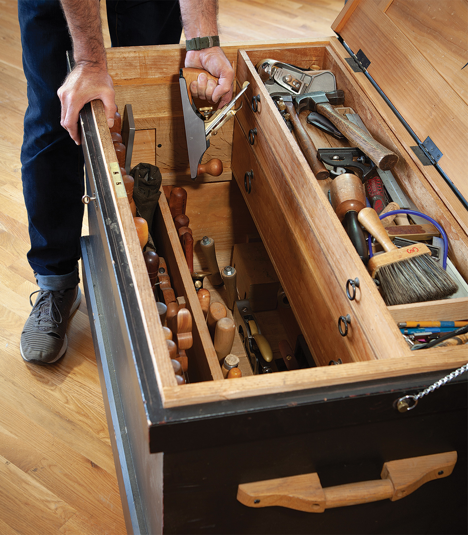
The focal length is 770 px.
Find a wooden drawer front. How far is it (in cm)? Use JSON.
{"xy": [297, 262], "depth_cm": 153.6}
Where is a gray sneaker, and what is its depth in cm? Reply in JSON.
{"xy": [48, 325], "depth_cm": 189.2}
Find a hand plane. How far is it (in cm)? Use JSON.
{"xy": [202, 124], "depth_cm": 166.6}
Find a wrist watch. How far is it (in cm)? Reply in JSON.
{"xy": [202, 43], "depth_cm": 170.0}
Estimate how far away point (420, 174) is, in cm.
153.2
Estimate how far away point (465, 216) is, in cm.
144.3
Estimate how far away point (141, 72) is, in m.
1.751
